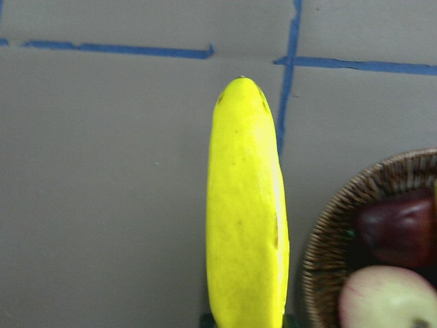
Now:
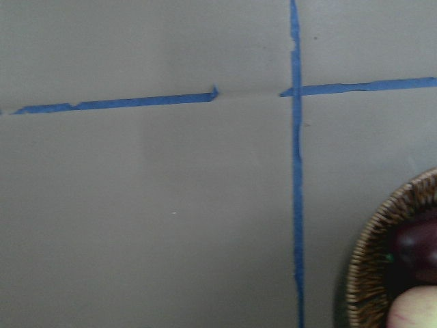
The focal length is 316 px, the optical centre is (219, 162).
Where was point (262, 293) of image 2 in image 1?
hidden
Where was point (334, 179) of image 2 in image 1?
[314, 153]
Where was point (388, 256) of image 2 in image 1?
[350, 233]
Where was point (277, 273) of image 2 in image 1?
hidden
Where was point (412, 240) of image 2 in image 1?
[374, 218]
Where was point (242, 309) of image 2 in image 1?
hidden
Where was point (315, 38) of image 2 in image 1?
[318, 8]
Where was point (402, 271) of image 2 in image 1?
[362, 248]
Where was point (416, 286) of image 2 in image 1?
[373, 264]
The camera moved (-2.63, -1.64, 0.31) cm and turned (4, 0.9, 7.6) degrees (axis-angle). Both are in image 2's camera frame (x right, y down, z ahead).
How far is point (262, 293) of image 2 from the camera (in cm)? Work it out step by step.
Match in image 1: hidden, so can't triangulate
Depth: about 32.6 cm
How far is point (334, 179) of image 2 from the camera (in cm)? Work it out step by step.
Match in image 1: (314, 153)
Lens distortion: small
With the camera's turn undone = (314, 153) rotated by (-4, -0.9, -7.6) degrees = (308, 163)
Parallax in x = 308 - 334 = -26 px
Pixels from centre = 308 - 219 = 89 px
Depth = (focal length * move right - pixels from centre * move ahead) / parallax = (316 * (-2.63) - 89 * 0.31) / (-26) = (-831.08 - 27.59) / (-26) = -858.67 / (-26) = 33.0 cm
